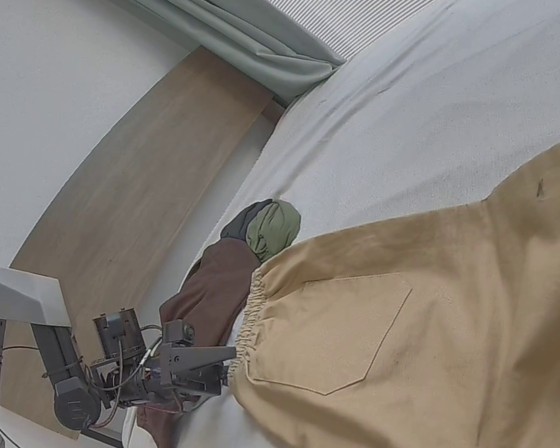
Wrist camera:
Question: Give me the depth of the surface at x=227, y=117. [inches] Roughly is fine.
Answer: Around 53in.

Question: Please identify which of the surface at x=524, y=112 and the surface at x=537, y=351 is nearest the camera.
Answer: The surface at x=537, y=351 sits closer.

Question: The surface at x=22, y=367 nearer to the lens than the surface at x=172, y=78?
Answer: Yes.

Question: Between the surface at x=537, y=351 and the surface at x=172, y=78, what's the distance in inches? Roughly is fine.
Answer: Straight line: 57in.

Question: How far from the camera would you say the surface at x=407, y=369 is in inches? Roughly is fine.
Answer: Depth: 7in.

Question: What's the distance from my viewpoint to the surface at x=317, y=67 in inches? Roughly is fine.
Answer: I'd say 50in.

